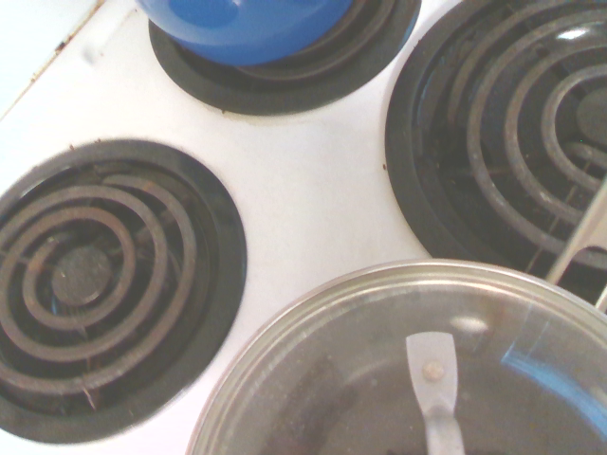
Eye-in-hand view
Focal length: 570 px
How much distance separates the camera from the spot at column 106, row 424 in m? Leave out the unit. 0.304
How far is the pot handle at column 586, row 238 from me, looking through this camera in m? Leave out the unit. 0.245
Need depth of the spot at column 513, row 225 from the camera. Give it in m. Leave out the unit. 0.298
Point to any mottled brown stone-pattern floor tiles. Mottled brown stone-pattern floor tiles not found.
